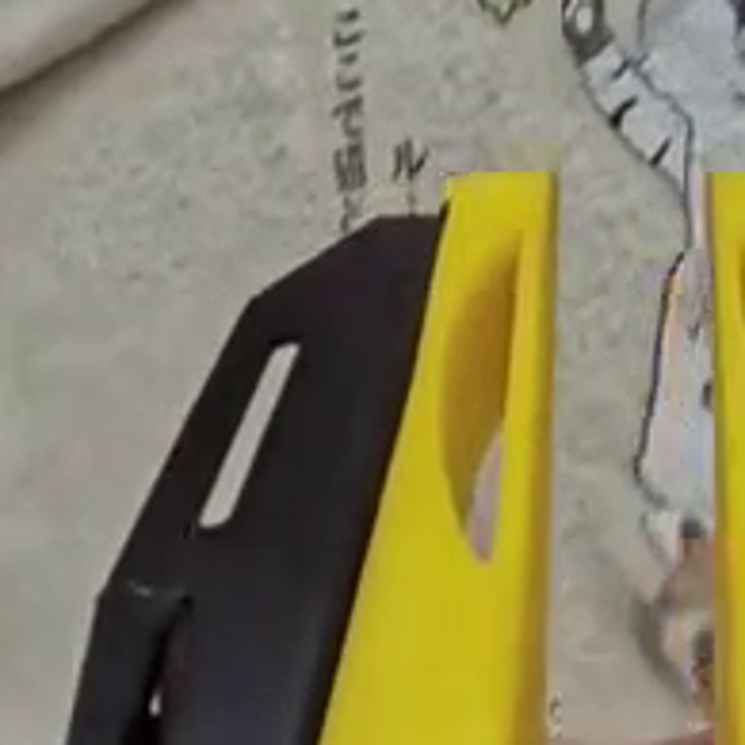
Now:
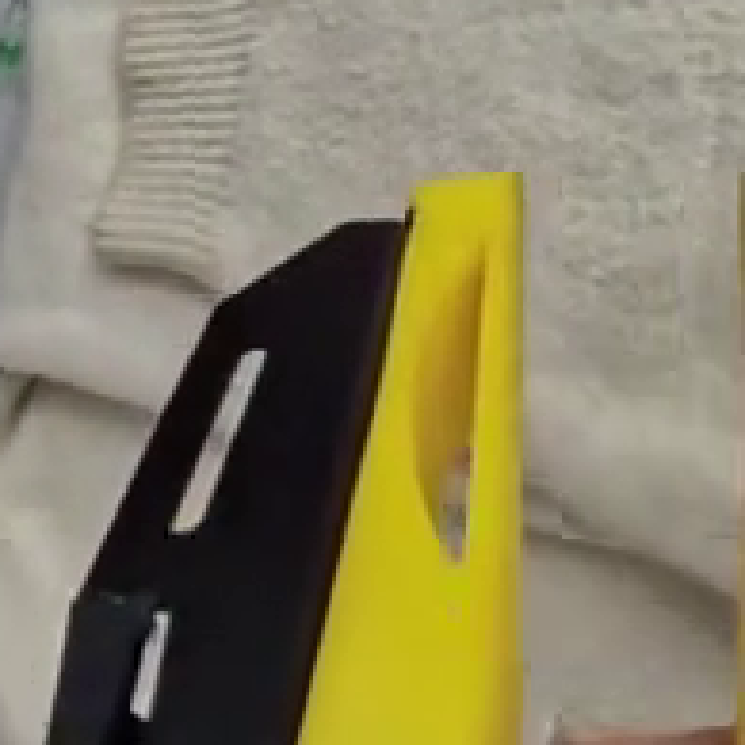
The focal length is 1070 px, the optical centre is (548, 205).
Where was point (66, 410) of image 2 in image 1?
out of view
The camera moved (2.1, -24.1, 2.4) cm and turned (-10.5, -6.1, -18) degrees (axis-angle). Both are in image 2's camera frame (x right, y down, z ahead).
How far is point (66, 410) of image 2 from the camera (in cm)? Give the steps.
In image 1: out of view, so can't triangulate
Depth ≈ 38.5 cm
